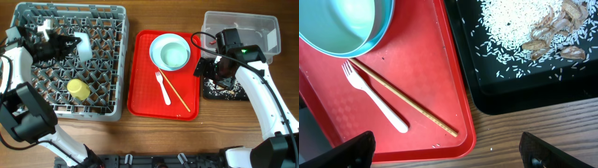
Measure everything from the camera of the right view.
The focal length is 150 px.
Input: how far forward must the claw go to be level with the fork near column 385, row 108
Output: About 148 mm.
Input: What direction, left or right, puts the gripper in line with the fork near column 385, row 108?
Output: Left.
